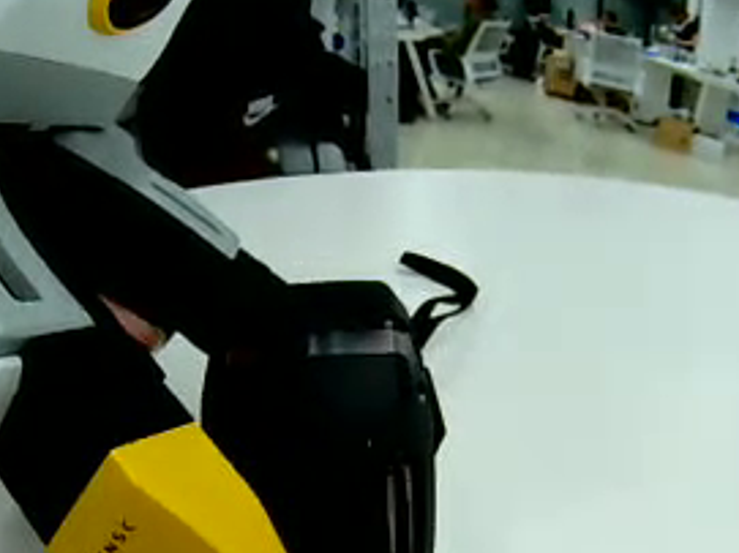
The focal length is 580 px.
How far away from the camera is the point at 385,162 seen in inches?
44.03

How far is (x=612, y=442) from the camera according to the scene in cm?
20.3

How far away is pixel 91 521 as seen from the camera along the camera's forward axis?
0.237ft

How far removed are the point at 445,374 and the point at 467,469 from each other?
0.188 feet

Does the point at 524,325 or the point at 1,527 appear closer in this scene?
the point at 1,527

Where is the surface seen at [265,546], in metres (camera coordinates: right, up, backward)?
(-0.017, -0.042, -0.083)

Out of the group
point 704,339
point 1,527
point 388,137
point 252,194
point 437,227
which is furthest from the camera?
point 388,137

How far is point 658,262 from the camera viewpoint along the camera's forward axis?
35.3 cm

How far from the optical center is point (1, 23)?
78 mm

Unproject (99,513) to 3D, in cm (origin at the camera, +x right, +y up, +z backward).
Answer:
(-4.0, -3.3, -7.2)

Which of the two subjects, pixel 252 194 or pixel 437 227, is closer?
pixel 437 227

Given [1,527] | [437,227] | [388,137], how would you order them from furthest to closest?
[388,137]
[437,227]
[1,527]

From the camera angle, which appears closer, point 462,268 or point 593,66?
point 462,268

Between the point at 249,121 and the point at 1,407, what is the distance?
1017mm

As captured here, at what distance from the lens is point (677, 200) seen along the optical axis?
49.3 centimetres

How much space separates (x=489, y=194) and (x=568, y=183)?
3.69 inches

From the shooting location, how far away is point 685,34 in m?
4.207

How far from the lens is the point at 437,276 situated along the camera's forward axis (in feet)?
1.083

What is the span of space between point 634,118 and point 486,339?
399.6cm

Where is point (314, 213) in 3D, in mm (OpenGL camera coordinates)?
(-41, 49, -442)

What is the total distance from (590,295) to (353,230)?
6.78 inches

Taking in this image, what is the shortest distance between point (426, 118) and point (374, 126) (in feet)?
8.915

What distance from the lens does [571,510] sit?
6.88 inches
